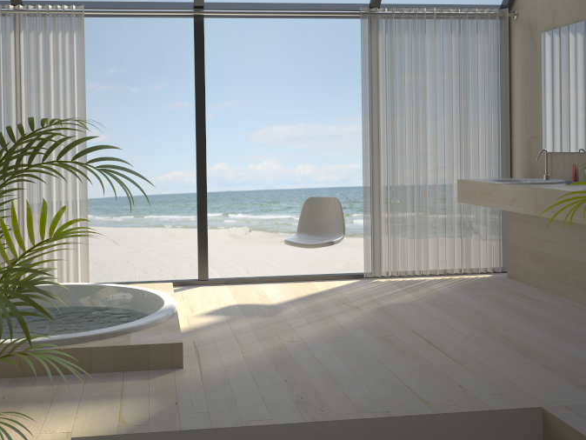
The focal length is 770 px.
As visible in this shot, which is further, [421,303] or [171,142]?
[171,142]

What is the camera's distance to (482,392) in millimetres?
3367

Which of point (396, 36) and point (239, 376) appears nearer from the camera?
point (239, 376)

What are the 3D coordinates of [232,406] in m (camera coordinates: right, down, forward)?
(-0.25, 0.76, 3.19)

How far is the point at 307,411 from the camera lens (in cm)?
313

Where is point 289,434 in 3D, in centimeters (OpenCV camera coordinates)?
(-2, 81, 300)

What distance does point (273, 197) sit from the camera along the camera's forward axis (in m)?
16.3

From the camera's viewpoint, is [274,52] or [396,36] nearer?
[396,36]

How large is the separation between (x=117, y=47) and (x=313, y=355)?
12.7 m

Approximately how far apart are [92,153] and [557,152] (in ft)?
37.9

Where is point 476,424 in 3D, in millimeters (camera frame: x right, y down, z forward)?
(718, 798, 3137)

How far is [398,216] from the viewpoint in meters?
6.06

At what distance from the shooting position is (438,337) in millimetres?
4289

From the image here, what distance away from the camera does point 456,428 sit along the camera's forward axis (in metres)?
3.12

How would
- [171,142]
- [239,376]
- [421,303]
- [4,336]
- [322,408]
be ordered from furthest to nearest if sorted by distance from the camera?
[171,142], [421,303], [4,336], [239,376], [322,408]

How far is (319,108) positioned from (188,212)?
11.5 ft

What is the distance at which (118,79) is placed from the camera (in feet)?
50.8

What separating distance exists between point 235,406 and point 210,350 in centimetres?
89

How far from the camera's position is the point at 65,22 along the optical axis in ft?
17.8

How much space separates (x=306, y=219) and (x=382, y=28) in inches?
62.5

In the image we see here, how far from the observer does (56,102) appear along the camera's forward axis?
5.47 meters

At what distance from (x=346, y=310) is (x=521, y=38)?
8.66 feet

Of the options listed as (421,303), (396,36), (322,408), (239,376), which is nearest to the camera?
(322,408)
